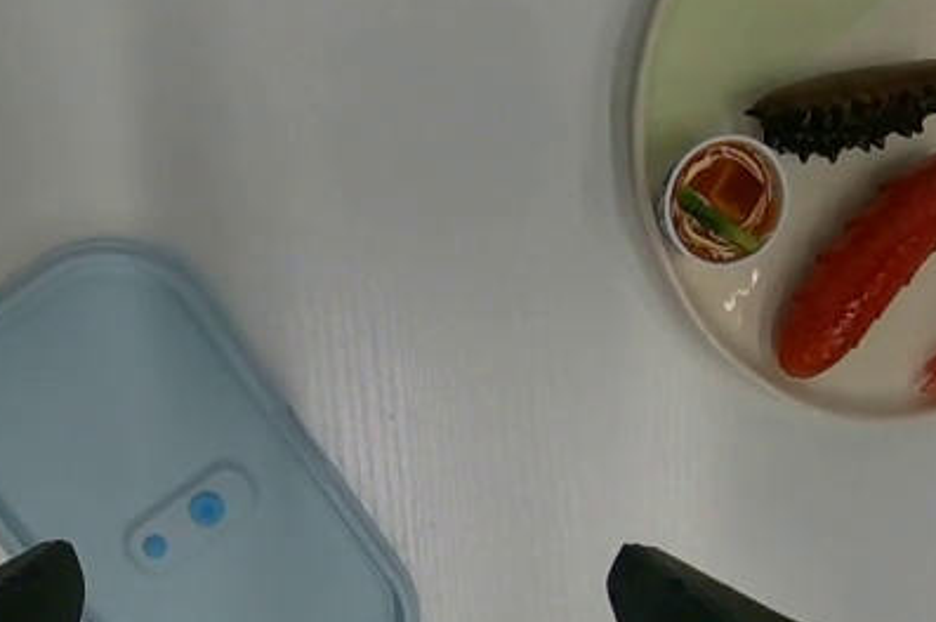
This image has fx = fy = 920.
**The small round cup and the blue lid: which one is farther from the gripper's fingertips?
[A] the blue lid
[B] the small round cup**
[B] the small round cup

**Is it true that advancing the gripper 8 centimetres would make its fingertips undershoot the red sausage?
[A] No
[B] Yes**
[B] Yes

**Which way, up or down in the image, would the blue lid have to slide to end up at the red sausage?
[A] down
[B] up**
[B] up

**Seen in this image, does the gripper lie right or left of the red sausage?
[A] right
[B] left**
[B] left

